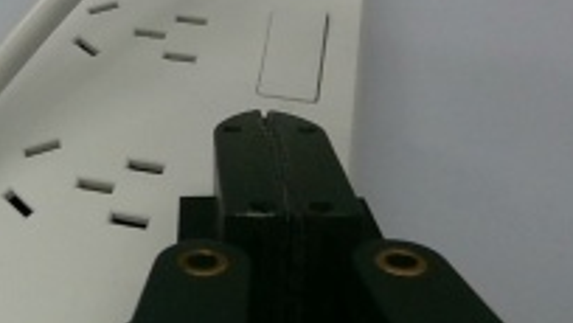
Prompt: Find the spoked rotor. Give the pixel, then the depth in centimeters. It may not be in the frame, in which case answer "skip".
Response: skip

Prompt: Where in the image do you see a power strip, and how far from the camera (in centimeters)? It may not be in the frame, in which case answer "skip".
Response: (206, 82), 13.9 cm

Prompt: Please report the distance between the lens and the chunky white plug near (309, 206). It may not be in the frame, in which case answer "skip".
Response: skip

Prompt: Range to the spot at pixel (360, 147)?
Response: 16.3 cm

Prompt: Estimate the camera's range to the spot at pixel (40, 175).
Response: 12.3 cm

